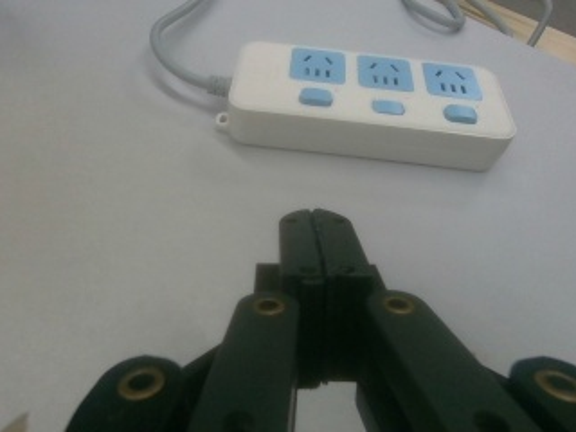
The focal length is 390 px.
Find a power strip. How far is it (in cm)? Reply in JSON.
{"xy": [368, 103], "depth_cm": 22.6}
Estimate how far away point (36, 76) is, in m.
0.266
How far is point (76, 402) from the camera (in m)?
0.153
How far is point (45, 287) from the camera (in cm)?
18.0
